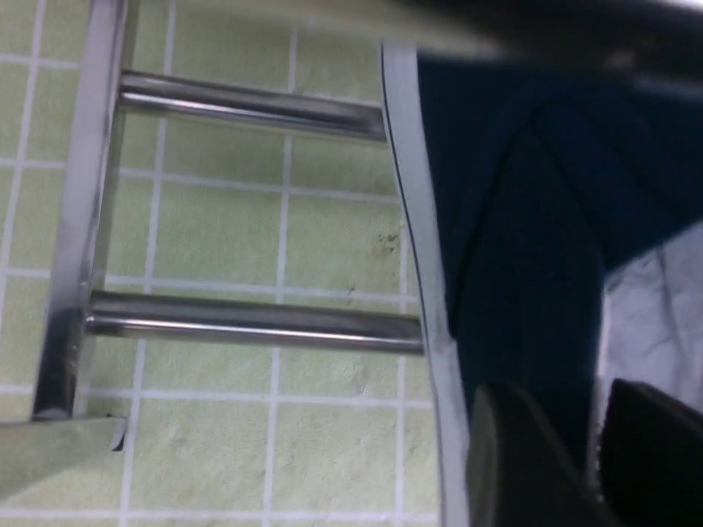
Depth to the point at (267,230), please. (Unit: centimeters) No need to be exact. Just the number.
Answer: 25
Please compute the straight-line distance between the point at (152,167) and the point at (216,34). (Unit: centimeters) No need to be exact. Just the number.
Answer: 6
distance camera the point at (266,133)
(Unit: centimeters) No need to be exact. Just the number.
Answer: 26
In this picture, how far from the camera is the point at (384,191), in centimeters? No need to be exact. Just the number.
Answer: 26
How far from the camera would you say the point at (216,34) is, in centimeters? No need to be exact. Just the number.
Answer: 26
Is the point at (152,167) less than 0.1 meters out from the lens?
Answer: No.
